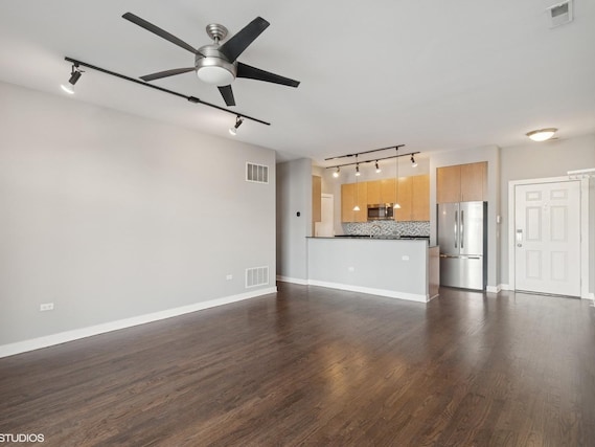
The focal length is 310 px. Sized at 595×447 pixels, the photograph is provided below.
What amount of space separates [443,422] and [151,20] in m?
3.64

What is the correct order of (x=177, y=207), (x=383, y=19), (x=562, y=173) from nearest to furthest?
(x=383, y=19), (x=177, y=207), (x=562, y=173)

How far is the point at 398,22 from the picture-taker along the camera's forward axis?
242cm

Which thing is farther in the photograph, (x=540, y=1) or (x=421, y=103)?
(x=421, y=103)

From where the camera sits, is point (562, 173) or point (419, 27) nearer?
point (419, 27)

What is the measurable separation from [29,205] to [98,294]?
132 cm

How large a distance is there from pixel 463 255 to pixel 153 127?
6.32 meters

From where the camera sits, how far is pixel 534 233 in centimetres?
615

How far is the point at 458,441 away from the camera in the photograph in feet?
6.48

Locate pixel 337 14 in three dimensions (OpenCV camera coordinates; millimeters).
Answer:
(292, -1550, 2312)

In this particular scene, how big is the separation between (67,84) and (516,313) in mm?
6597

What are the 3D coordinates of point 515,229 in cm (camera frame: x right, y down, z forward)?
(437, 13, 634)

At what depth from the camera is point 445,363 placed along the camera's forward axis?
3078mm

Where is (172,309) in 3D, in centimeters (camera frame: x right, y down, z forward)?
(-193, 132, 474)

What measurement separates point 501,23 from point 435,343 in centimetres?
315

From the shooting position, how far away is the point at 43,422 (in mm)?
2168

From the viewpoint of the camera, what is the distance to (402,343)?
3.61 m

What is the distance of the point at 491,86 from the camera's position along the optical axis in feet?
11.7

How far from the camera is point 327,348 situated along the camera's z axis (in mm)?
3466

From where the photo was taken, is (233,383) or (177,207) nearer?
(233,383)

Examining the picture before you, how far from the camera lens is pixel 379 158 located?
720 cm

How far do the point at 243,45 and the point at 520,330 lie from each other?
4.59 meters

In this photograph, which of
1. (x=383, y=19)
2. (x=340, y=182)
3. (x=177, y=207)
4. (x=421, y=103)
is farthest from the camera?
(x=340, y=182)
